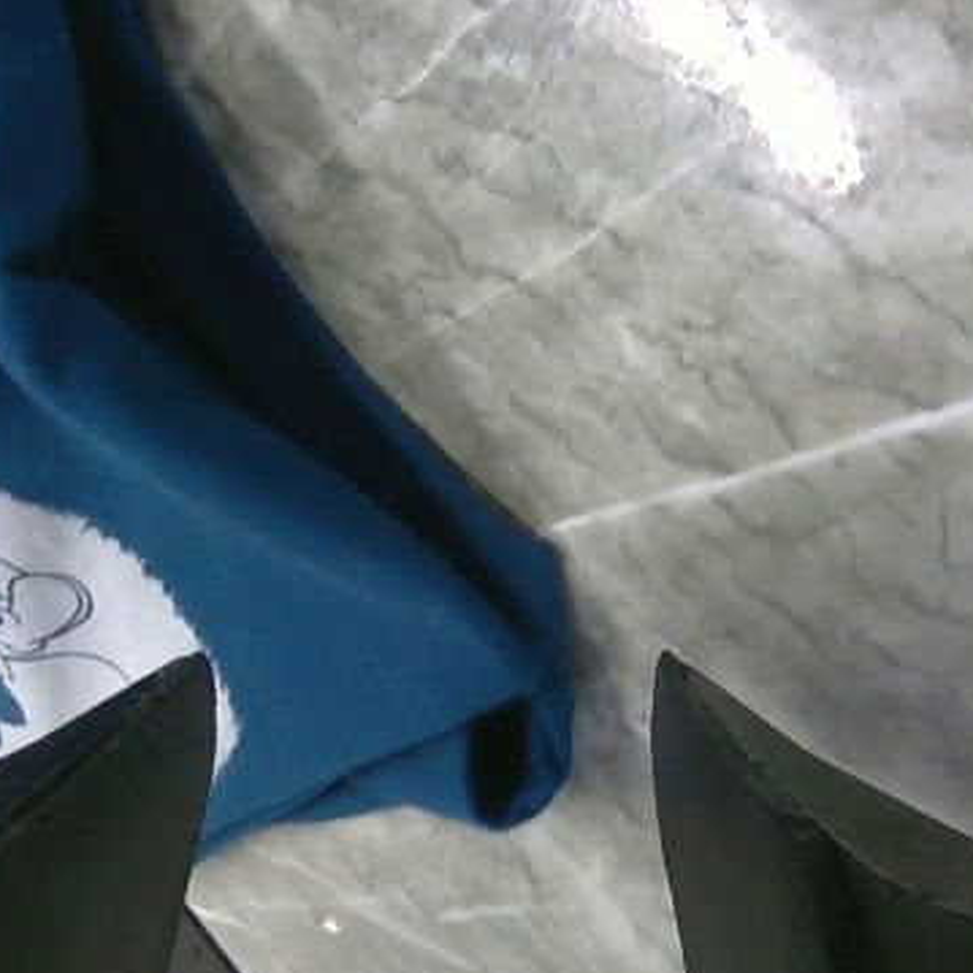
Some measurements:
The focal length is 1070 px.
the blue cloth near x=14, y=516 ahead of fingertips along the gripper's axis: 2.5 inches
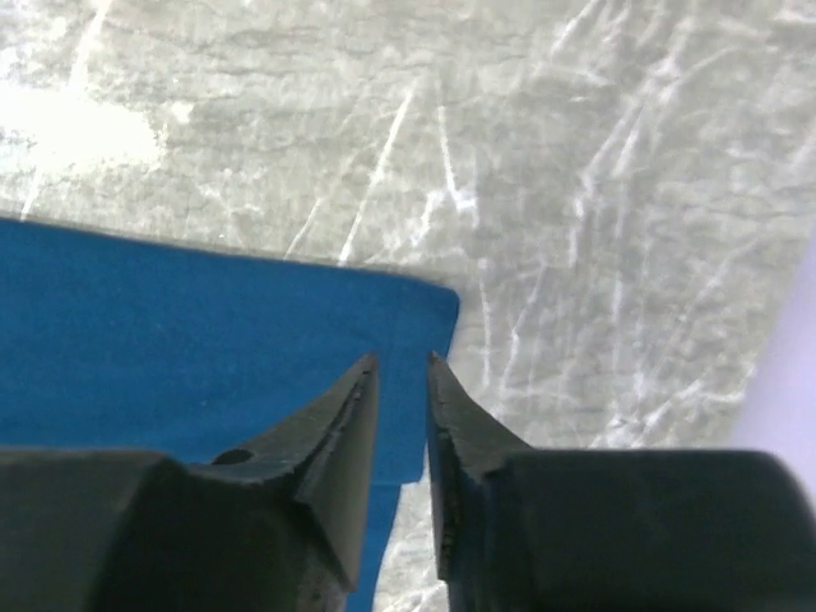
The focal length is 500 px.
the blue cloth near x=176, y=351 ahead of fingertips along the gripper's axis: 1.5 inches
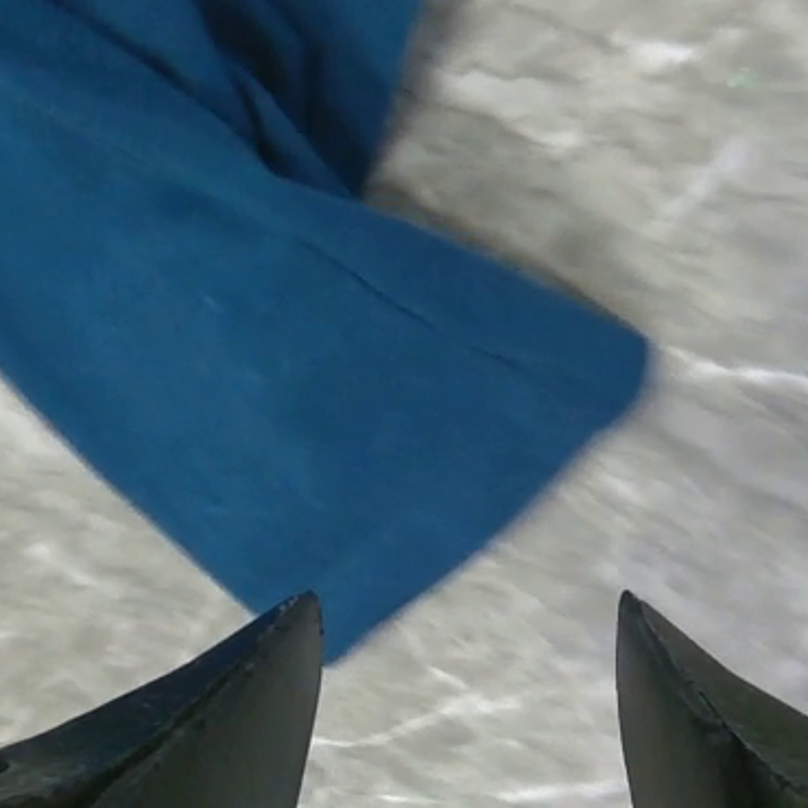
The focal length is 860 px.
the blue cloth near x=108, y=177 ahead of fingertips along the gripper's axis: 4.1 inches
